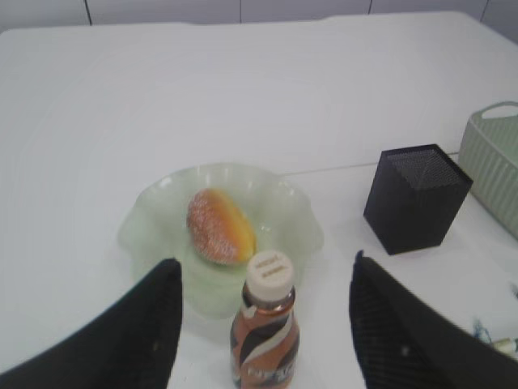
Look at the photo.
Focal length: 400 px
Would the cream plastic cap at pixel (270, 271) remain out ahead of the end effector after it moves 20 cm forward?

No

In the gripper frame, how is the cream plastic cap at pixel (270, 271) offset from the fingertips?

0.4 cm right, 7.5 cm down, 12.0 cm forward

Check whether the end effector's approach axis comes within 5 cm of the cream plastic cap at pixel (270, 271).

No

